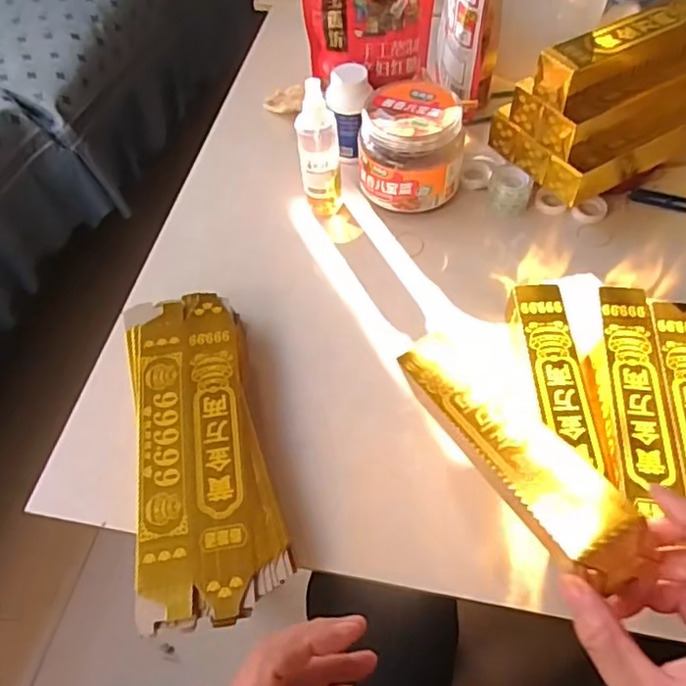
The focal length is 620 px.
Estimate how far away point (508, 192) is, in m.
0.652
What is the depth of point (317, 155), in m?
0.617
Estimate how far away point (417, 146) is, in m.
0.613
